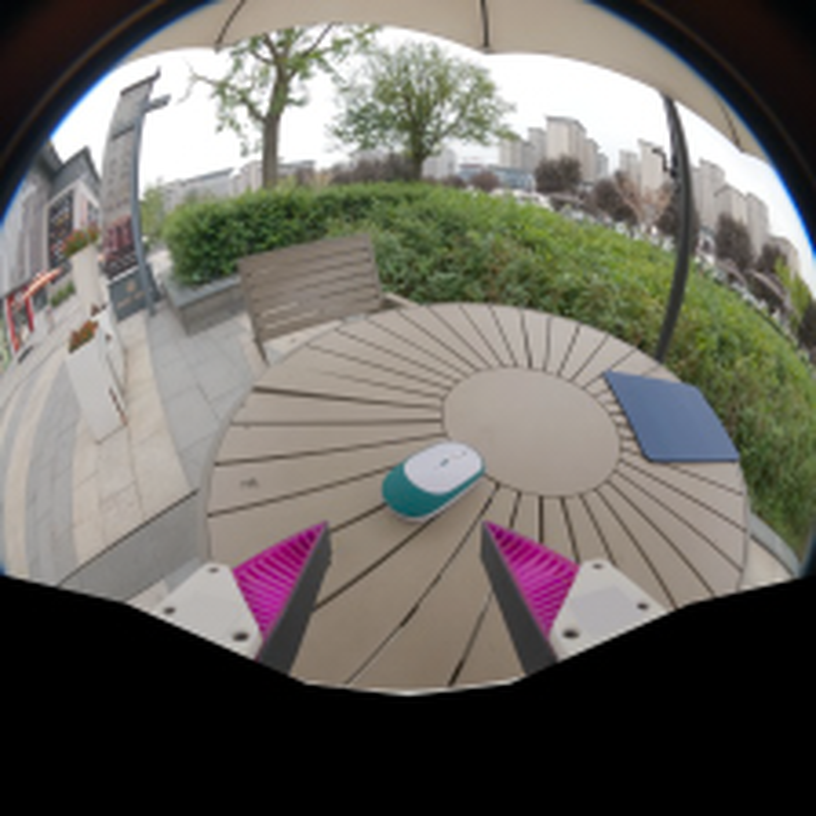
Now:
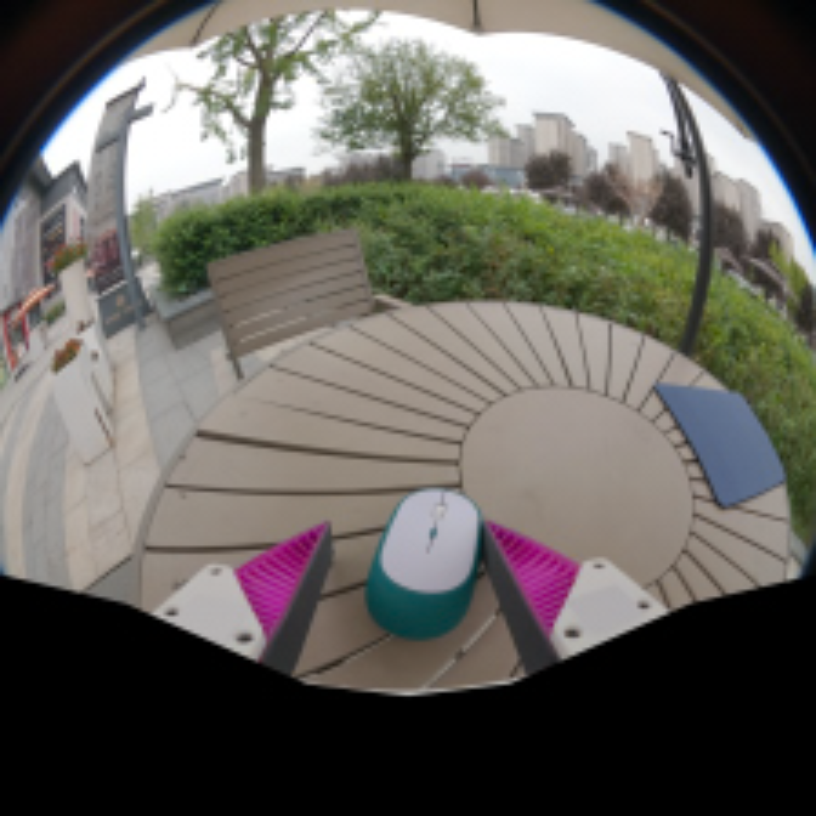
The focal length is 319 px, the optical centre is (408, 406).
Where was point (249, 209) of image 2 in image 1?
[263, 204]
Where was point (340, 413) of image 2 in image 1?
[362, 377]
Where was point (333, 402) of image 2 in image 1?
[357, 370]
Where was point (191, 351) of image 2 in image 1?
[203, 338]
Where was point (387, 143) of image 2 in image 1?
[399, 143]
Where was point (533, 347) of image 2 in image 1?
[507, 340]
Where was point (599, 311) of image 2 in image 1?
[588, 315]
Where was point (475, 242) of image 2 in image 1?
[478, 246]
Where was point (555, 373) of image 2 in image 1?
[519, 358]
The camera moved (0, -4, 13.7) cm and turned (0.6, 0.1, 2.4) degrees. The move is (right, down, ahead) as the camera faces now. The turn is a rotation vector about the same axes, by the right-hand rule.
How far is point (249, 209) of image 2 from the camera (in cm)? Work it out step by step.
Same point in image 1: (263, 204)
Lens distortion: too large to triangulate
Estimated depth ≈ 231.5 cm
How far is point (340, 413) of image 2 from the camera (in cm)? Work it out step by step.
Same point in image 1: (362, 377)
Lens distortion: small
Without the rotation = (362, 377) rotated by (-0.6, -0.1, -2.4) degrees = (360, 382)
Disparity in y = 382 − 413 = -31 px
Pixels from centre = 382 − 406 = -24 px
Depth = (focal length × move down − pixels from centre × move ahead) / disparity = (319 × (-4) − (-24) × 13.7) / (-31) = (-1276 − (-328.8)) / (-31) = -947.2 / (-31) = 30.6 cm
